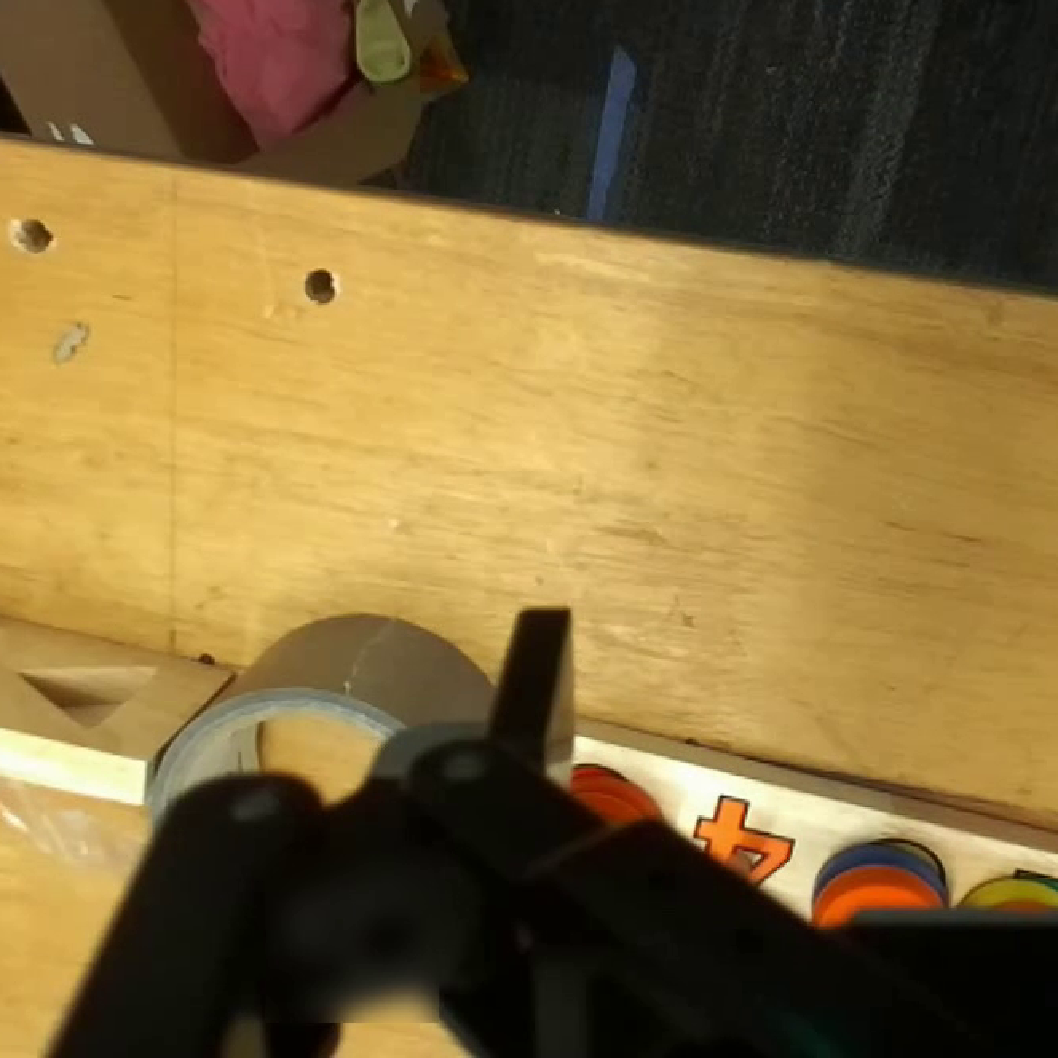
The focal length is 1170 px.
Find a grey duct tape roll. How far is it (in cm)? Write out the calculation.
Position in the image: (367, 672)
Endpoints: (175, 736), (466, 657)
Apparent span = √((466 - 175)² + (736 - 657)²) = 302 px
Actual span ≈ 7.8 cm
Depth = focal length · actual span / apparent span = 1170 · 7.8 / 302 = 30.2 cm
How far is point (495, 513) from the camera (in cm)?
32.7
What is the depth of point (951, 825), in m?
0.328
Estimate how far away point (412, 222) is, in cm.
30.5
